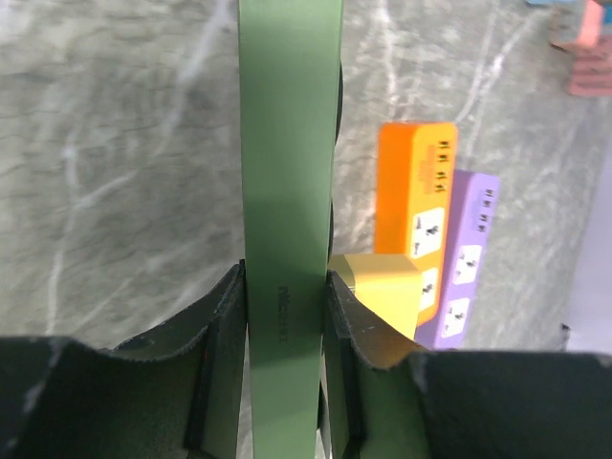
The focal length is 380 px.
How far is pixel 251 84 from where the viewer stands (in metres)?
0.10

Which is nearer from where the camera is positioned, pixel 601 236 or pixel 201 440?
pixel 201 440

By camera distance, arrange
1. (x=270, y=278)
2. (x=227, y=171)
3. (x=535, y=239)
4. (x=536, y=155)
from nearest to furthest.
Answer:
(x=270, y=278) → (x=227, y=171) → (x=536, y=155) → (x=535, y=239)

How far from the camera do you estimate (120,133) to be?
16.6 cm

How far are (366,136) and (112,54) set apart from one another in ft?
0.52

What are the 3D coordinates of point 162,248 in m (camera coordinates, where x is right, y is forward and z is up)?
(-0.073, 0.191, -0.008)

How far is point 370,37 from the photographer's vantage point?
0.776 feet

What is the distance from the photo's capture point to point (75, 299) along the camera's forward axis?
0.17 m

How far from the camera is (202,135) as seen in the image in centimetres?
18.8

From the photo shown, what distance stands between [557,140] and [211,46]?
0.45 meters

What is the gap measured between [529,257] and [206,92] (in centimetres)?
47.8

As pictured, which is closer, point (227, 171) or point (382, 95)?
point (227, 171)

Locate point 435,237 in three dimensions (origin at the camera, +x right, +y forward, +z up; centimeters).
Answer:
(10.0, 28.5, -0.4)

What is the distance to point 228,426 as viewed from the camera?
94 mm

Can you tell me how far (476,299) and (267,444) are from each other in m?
0.35

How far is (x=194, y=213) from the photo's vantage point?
0.644 ft

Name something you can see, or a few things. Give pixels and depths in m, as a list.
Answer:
- yellow adapter (382, 287): 0.159 m
- green power strip (290, 143): 0.111 m

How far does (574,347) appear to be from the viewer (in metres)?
0.71
